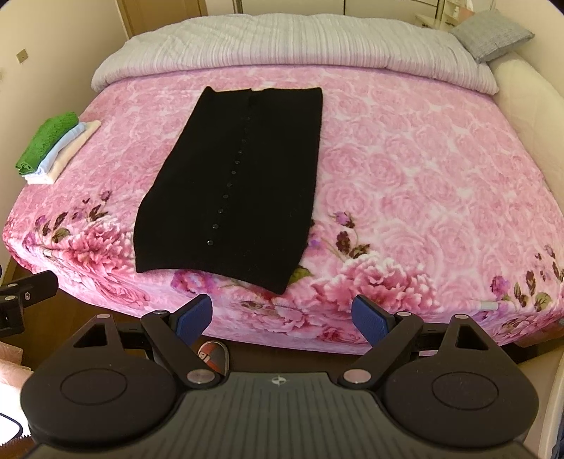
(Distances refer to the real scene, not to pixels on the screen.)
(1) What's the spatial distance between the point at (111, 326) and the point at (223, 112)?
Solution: 0.791 m
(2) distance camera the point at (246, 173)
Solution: 0.580 m
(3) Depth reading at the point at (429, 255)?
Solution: 0.463 m
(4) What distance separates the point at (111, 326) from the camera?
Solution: 0.075 m
